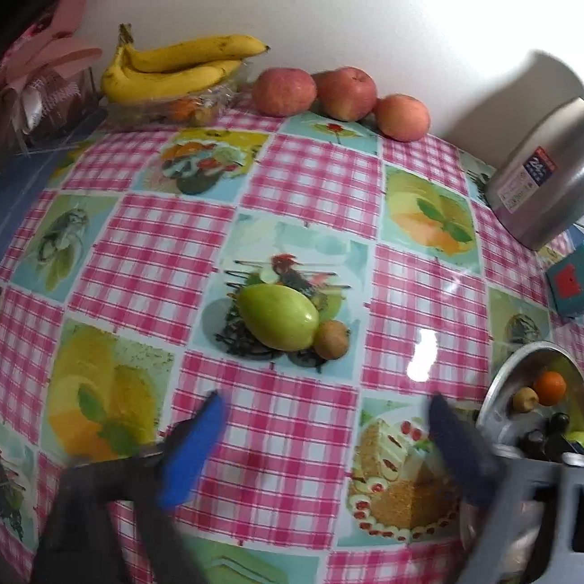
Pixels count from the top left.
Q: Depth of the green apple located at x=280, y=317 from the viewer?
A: 15.9 cm
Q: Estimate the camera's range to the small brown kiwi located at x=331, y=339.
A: 17.2 cm
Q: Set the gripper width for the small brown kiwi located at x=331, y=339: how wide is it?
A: 2.3 cm
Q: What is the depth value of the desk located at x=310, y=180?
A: 24.0 cm
